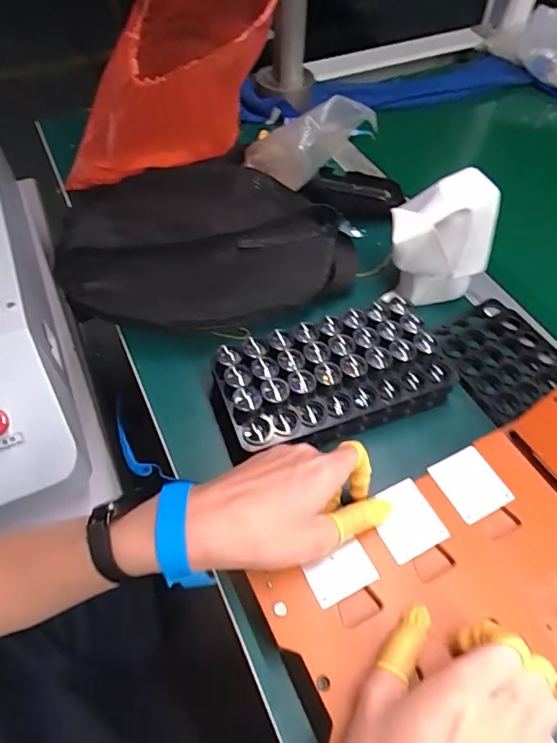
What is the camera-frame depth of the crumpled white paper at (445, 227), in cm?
48.6
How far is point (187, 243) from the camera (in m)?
0.49
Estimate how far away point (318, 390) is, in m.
0.41
